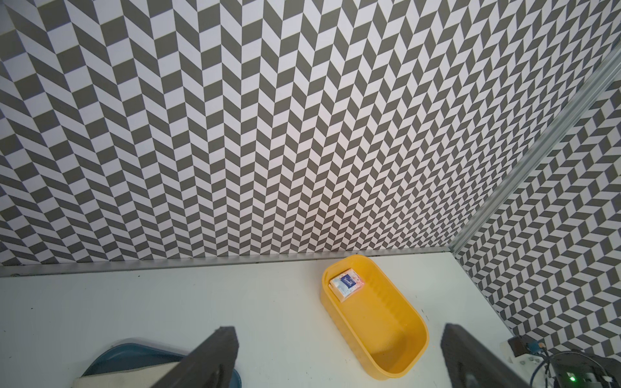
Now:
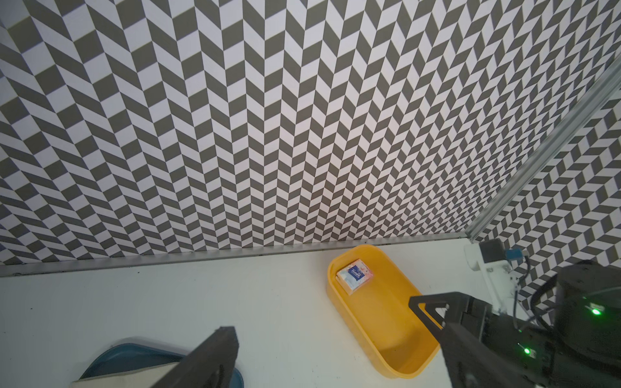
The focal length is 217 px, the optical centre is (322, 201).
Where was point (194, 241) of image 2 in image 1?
[194, 247]
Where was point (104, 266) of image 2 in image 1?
[103, 270]
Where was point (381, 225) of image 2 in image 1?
[371, 237]
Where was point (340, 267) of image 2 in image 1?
[333, 276]
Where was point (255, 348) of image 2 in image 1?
[252, 350]
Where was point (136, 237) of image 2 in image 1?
[139, 241]
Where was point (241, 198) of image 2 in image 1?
[243, 207]
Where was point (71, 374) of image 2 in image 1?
[73, 372]
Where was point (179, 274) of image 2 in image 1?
[179, 278]
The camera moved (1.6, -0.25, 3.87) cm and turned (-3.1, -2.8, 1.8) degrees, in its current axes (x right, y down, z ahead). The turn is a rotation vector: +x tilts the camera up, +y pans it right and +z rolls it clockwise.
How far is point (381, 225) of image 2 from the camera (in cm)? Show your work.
Same point in image 1: (371, 237)
Lens distortion: small
Without the rotation = (371, 237) rotated by (3.1, 2.8, -1.8) degrees = (383, 224)
Shift in x = 383 - 381 = 2 px, too small to triangulate
Depth ≈ 60.7 cm
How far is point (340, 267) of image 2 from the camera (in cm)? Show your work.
Same point in image 1: (333, 276)
Lens distortion: small
Without the rotation = (333, 276) rotated by (3.1, 2.8, -1.8) degrees = (346, 263)
Shift in x = 346 - 340 = 6 px, too small to triangulate
Depth ≈ 50.5 cm
